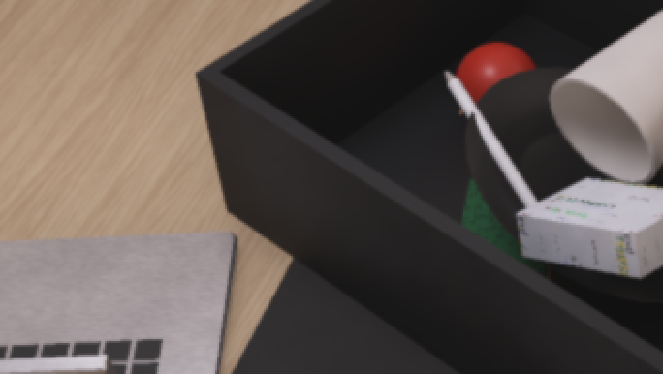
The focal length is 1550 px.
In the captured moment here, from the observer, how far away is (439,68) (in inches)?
44.72

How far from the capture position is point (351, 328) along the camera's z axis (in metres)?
0.970

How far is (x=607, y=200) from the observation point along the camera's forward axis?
90.0 cm

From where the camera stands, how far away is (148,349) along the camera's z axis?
37.79 inches

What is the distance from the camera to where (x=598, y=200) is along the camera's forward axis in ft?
2.962

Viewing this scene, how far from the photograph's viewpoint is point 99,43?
1213mm

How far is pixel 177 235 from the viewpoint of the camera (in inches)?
40.61

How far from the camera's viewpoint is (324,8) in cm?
101.9

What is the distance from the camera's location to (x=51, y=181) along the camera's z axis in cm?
110.3
